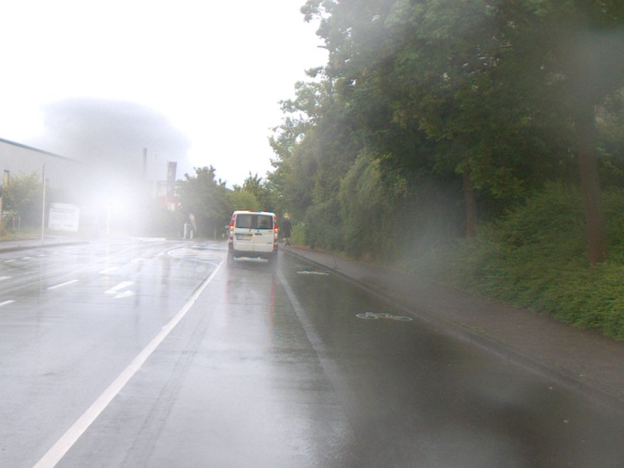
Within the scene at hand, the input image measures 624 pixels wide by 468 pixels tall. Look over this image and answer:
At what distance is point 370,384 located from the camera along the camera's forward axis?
9862 millimetres

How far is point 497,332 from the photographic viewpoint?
14.8m

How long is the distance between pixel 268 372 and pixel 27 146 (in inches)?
2523

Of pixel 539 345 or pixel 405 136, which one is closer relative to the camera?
pixel 539 345

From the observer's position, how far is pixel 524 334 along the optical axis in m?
14.4

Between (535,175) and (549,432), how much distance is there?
60.4 feet

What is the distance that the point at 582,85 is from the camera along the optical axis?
700 inches

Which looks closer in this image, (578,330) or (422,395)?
(422,395)

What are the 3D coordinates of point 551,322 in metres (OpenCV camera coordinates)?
(3.85, 1.36, 16.43)

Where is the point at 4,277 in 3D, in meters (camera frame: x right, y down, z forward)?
(-7.08, 0.97, 22.39)

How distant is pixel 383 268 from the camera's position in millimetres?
32554

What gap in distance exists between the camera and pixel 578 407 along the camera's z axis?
9.23 meters

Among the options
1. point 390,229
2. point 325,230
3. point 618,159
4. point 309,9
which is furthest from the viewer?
point 325,230

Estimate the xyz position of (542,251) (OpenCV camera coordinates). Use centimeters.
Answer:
(489, 35, 2165)

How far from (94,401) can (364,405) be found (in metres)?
2.35

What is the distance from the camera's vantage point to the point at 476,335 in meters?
14.7

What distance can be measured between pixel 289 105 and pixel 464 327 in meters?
60.3

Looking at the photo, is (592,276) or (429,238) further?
(429,238)

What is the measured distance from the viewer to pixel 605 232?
19726 millimetres

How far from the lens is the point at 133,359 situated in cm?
1069

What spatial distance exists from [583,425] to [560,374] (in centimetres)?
282

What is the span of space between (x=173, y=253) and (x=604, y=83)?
25422 millimetres

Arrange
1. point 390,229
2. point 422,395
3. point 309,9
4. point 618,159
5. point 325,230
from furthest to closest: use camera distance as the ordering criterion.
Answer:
point 325,230 → point 390,229 → point 309,9 → point 618,159 → point 422,395
